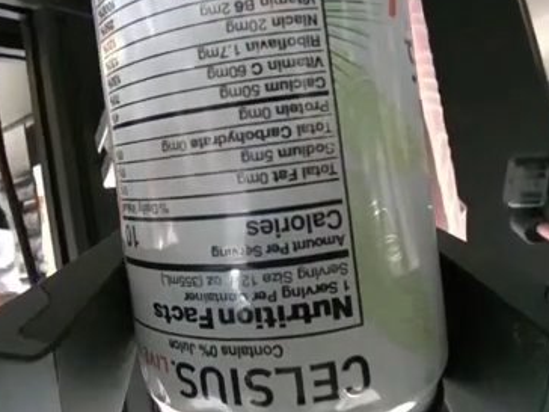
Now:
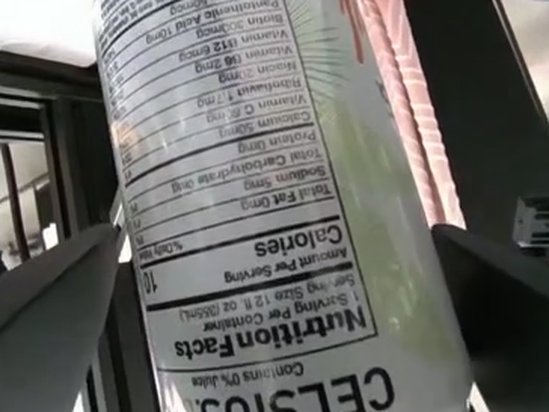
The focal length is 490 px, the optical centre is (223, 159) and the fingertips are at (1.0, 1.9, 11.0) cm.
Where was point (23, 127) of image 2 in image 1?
[2, 43]
